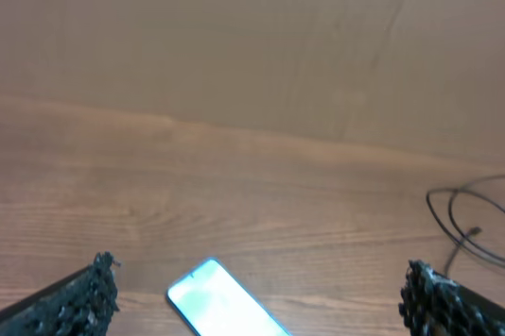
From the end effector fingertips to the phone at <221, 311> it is 29.2 centimetres.
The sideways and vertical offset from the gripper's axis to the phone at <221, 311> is 4.8 centimetres left and 22.9 centimetres down.
